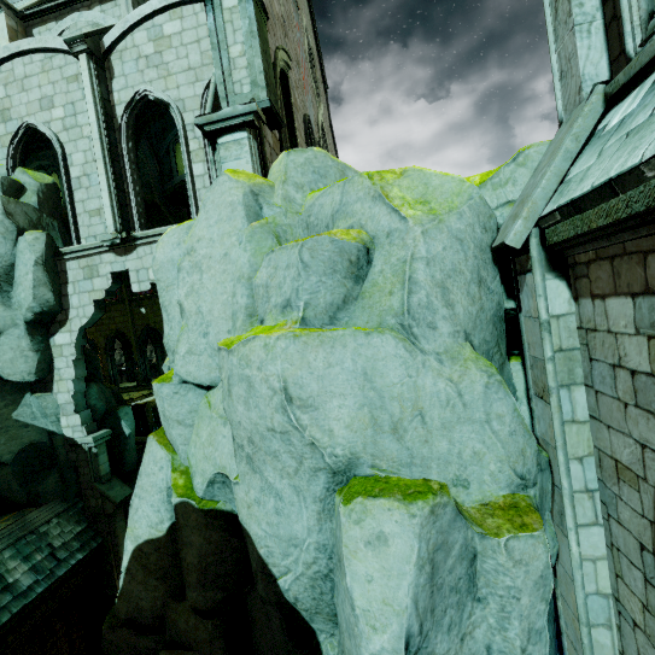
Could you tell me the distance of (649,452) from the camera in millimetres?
3368

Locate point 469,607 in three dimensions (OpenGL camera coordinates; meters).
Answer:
(1.36, -2.68, -3.75)

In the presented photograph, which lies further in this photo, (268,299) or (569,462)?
(268,299)

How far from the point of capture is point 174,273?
23.5 ft

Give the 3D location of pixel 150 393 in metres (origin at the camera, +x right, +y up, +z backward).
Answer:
(-13.40, -4.99, -28.70)

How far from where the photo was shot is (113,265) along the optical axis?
41.6 feet

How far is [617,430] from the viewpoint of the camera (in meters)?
3.81

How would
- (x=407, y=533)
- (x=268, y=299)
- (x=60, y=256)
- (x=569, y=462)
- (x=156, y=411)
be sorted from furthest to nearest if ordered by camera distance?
(x=156, y=411)
(x=60, y=256)
(x=268, y=299)
(x=569, y=462)
(x=407, y=533)

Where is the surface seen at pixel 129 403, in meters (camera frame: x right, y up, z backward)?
(-12.87, -4.93, -24.67)

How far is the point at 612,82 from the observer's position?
3.93 metres

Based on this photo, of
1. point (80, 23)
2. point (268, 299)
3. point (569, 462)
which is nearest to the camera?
point (569, 462)

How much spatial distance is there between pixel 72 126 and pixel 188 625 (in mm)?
14937

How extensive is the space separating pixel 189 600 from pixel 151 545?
1249 mm

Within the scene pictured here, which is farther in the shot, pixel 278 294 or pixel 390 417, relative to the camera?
pixel 278 294

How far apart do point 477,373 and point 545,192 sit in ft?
6.80

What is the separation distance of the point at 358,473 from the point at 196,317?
12.6 feet

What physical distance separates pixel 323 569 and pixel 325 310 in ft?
9.82

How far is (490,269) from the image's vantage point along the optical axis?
4853mm

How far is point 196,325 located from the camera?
6430mm

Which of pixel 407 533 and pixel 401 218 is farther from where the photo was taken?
pixel 401 218

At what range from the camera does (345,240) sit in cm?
463

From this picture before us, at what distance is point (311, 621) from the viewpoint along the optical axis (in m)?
4.93

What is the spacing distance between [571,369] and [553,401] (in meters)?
0.40
